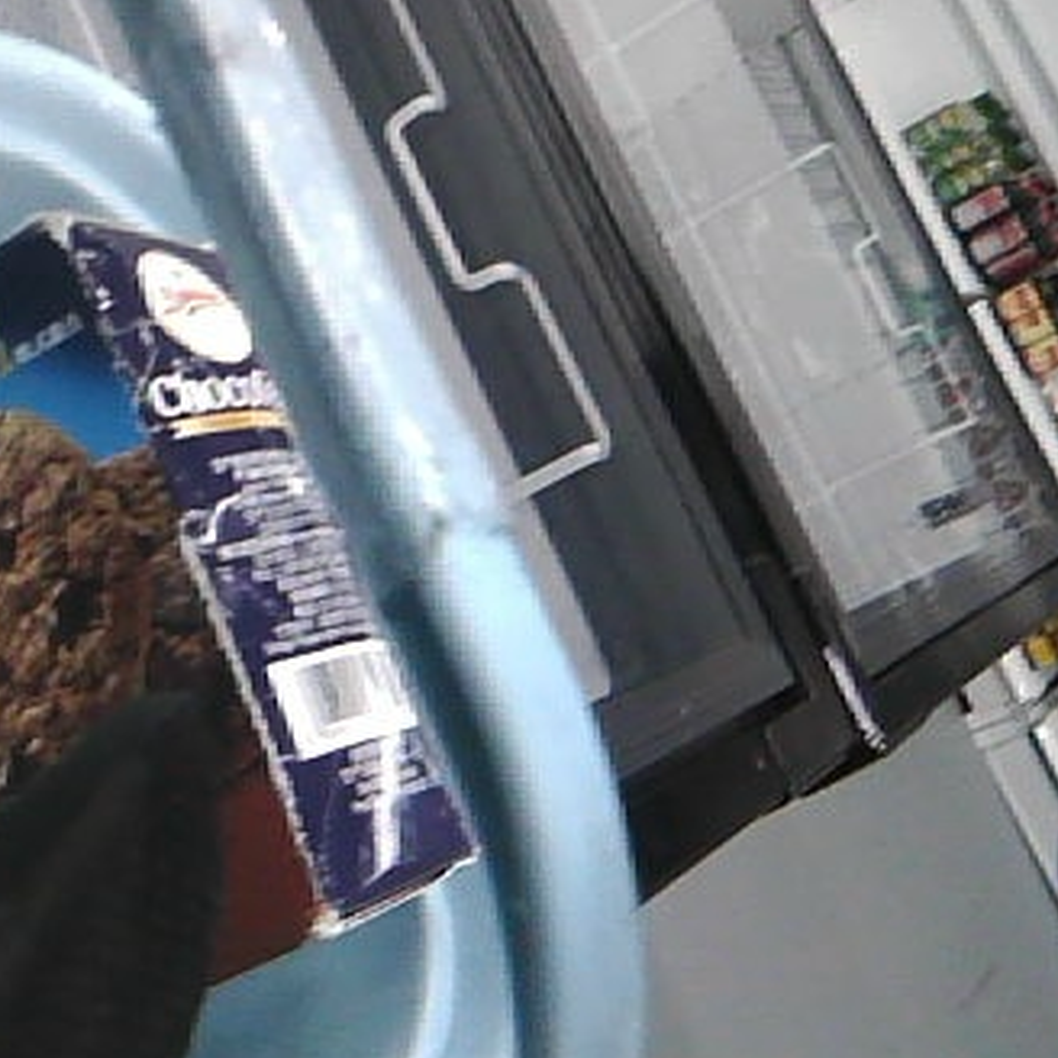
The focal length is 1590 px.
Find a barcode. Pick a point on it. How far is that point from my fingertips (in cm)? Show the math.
Where the fingertips would meet: at (642, 780), depth ≈ 12.0 cm
Barcode: at (340, 698), depth ≈ 24.8 cm
Ahead = object depth − fingertip depth = 24.8 − 12.0 = 12.8 cm
Right of the fingertips ≈ -4.7 cm
Down from the fingertips ≈ 1.9 cm
Total distance = √(ahead² + right² + down²) = √(12.8² + (-4.7)² + 1.9²) = 13.8 cm
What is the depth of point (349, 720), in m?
0.247
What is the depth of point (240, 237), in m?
0.109
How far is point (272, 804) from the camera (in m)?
0.230
